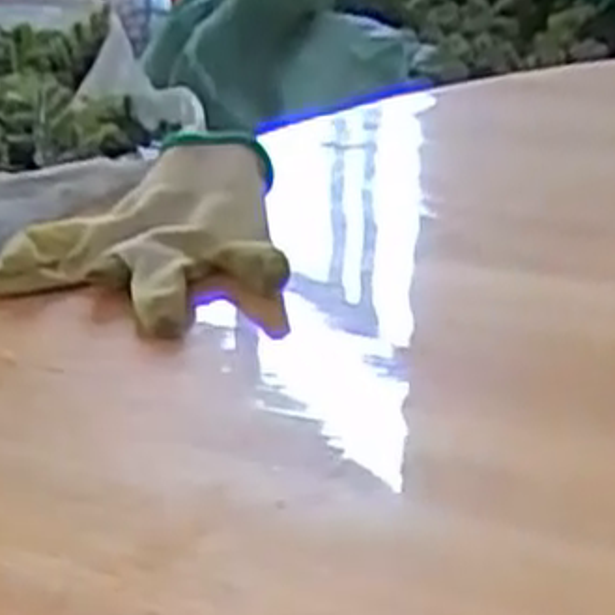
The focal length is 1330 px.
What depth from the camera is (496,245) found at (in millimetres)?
708

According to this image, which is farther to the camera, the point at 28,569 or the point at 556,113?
the point at 556,113

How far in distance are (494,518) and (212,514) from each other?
0.342 feet

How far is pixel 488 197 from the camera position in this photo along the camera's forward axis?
2.510ft

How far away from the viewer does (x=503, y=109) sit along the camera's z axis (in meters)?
0.900

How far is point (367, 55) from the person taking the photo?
1192 millimetres

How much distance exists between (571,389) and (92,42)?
0.595 metres

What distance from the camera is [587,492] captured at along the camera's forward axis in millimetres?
507

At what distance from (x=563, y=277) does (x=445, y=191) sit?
0.140 m

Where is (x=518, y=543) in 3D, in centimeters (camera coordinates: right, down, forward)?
(7.5, 8.4, 47.6)

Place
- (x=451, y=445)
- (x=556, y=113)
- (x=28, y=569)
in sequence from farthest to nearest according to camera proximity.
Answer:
(x=556, y=113) → (x=451, y=445) → (x=28, y=569)

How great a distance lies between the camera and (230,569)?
467 mm

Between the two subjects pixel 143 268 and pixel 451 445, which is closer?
pixel 451 445

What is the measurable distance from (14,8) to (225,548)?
730 mm

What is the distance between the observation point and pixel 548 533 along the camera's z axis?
0.481m

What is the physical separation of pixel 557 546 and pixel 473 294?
0.211 m

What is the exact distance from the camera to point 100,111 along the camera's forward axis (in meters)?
0.905

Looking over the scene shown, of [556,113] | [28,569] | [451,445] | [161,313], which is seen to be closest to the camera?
[28,569]

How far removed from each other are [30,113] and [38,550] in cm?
45.9

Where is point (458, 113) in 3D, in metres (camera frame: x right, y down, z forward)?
(0.097, -0.125, 0.895)

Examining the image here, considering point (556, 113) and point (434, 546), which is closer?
point (434, 546)

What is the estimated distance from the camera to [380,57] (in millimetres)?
1191

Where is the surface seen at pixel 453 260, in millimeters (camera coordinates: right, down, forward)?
(76, -24, 712)
